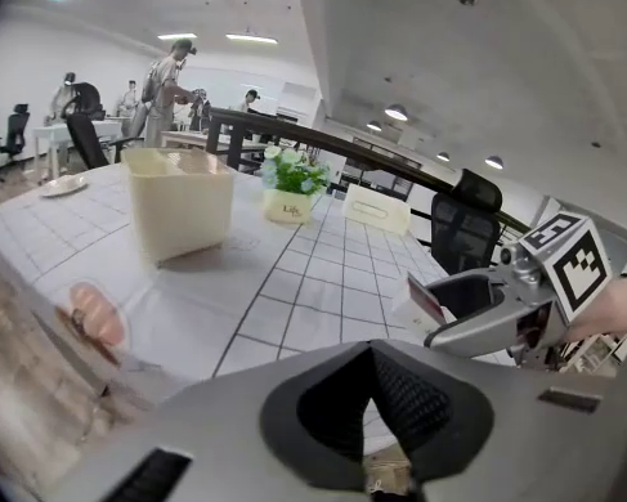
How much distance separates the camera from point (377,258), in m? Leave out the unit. 0.440
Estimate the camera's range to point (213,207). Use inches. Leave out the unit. 10.4
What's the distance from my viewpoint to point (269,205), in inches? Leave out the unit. 18.1
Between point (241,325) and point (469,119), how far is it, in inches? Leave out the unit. 207.8
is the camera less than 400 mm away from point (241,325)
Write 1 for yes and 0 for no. 1
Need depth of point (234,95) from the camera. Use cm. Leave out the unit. 378.3
